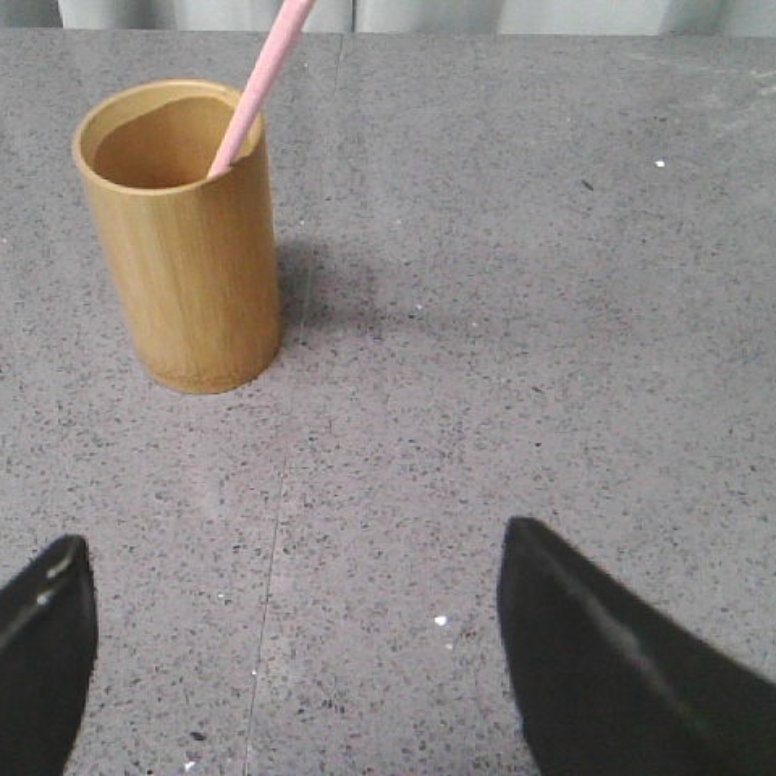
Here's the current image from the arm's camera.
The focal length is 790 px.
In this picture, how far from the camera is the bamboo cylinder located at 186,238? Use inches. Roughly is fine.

about 13 in

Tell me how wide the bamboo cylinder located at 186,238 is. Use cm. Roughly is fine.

about 7 cm

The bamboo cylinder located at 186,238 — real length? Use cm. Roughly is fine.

about 15 cm

